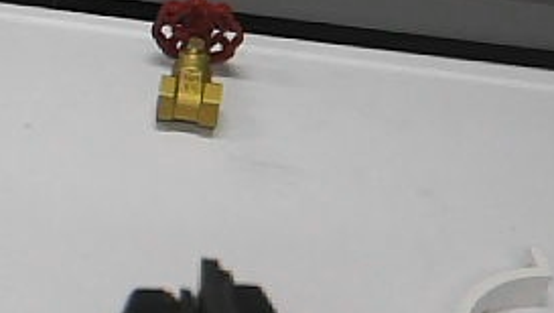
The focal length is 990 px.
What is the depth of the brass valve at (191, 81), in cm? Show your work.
Physical size ≈ 3.4 cm
Endpoints: (160, 77), (223, 86)
Size in pixels = sqrt((223 - 160)^2 + (86 - 77)^2) = 64 px
Depth = focal length * physical size / size in pixels = 990 * 3.4 / 64 = 52.6 cm
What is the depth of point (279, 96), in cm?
57.3
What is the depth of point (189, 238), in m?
0.473
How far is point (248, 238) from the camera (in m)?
0.478
